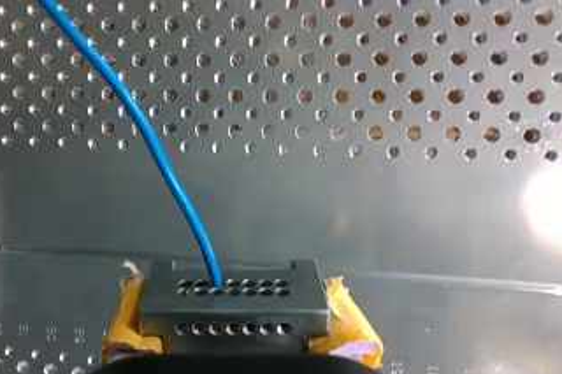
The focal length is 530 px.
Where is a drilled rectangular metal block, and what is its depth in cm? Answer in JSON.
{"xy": [259, 315], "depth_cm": 11.2}
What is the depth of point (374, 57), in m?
0.295
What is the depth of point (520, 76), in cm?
28.1
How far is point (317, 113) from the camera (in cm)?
30.3
